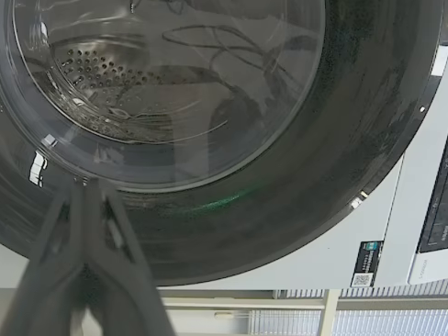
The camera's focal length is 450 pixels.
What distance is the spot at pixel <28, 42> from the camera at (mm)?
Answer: approx. 366 millimetres
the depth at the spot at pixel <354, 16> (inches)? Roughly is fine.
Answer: approx. 14 inches
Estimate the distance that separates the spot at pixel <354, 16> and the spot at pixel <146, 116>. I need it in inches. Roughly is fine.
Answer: approx. 7 inches
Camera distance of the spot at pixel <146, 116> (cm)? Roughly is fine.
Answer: approx. 41 centimetres
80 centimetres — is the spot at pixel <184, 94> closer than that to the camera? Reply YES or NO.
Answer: YES
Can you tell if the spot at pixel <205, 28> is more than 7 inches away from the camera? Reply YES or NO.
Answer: YES
